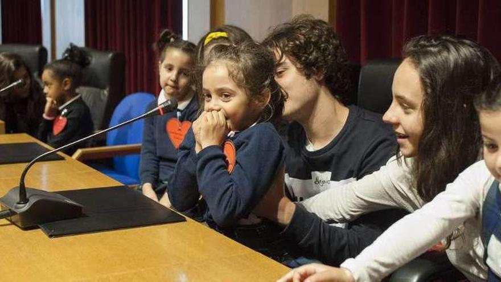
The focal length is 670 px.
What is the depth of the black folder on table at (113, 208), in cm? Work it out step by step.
Edges: (41, 230), (181, 215)
Physical size: about 34.1 cm
Apparent size = sqrt((181 - 41)^2 + (230 - 215)^2) = 141 px
Distance = focal length * physical size / apparent size = 670 * 34.1 / 141 = 162.0 cm
